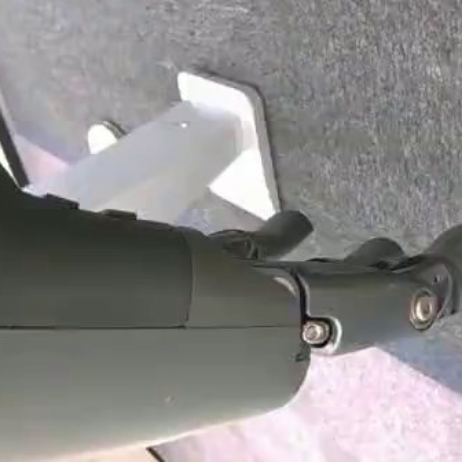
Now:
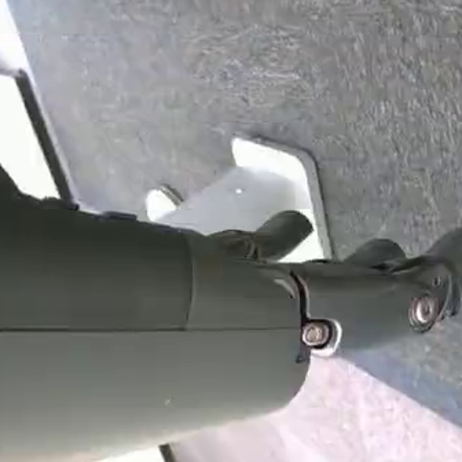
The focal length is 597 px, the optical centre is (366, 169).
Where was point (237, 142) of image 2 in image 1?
[183, 76]
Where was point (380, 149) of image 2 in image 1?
[327, 86]
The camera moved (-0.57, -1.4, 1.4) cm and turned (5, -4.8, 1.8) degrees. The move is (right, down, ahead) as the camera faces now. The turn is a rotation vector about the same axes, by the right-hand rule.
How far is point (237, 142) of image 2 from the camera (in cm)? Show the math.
In image 1: (183, 76)
Lens distortion: small
Without the rotation = (183, 76) rotated by (-5, 4.8, -1.8) degrees = (236, 135)
Parallax in y = 135 - 142 = -7 px, too small to triangulate
Depth by eye: about 120.8 cm
